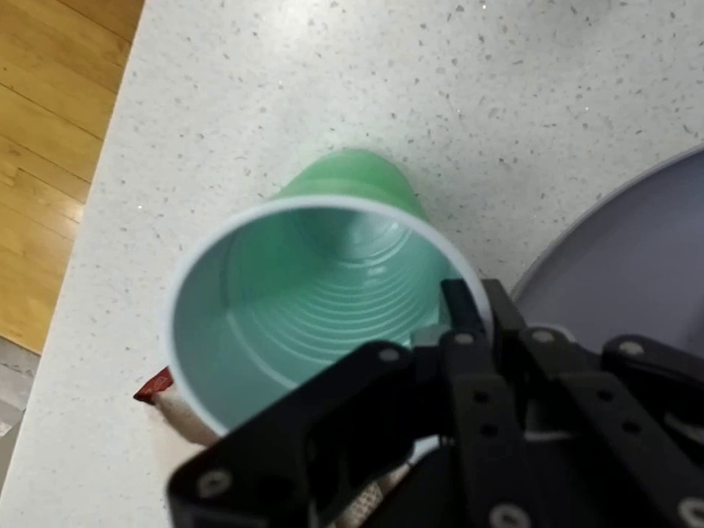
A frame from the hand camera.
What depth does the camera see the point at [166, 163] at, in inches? 10.5 in.
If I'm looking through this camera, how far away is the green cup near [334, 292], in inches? 9.4 in.
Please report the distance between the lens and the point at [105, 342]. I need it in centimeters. 32.6 cm.
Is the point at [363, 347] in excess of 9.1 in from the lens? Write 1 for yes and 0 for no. 0
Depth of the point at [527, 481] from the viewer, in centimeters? 7.5 cm.
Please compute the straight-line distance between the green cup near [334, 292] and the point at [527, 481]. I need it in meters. 0.169 m.
